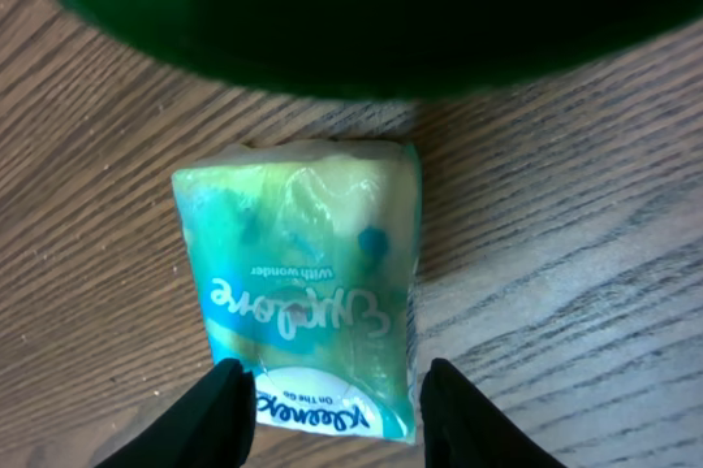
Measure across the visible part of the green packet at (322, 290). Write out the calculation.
Real span ≈ 5.0 cm
Edges: (197, 288), (409, 292)
Span in the image = sqrt((409 - 197)^2 + (292 - 288)^2) = 212 px
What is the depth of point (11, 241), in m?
0.150
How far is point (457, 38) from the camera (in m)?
0.093
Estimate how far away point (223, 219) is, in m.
0.093
